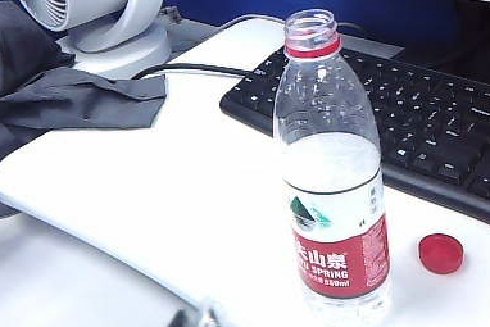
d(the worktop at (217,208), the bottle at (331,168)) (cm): 22.5
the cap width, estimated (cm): 3.2
